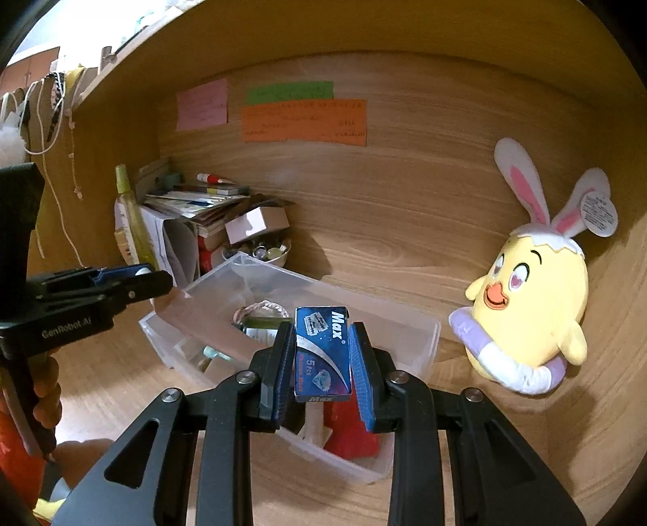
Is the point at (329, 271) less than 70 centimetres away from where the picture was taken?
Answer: Yes.
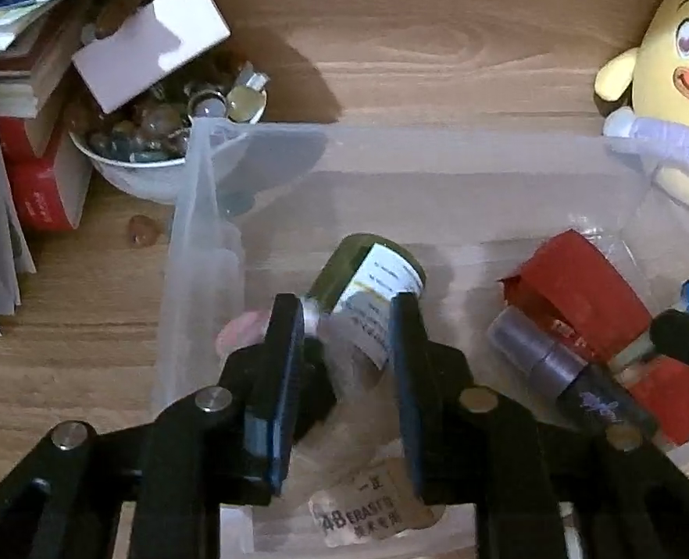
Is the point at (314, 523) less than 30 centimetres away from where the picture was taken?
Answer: Yes.
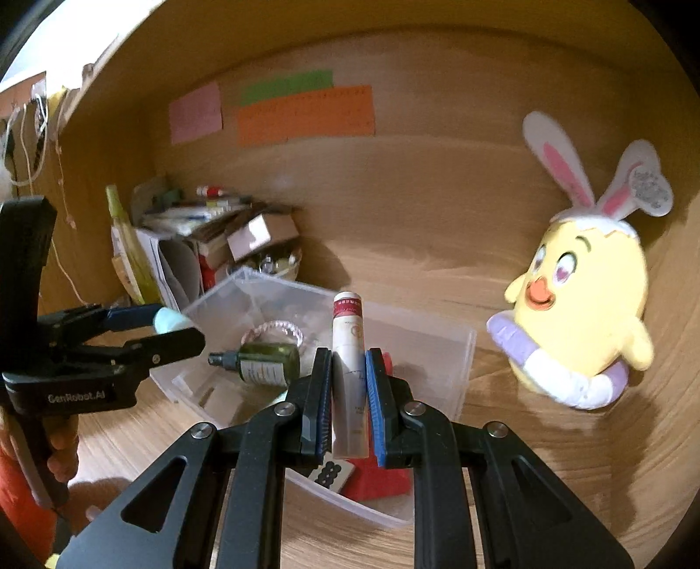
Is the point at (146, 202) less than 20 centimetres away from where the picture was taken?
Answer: No.
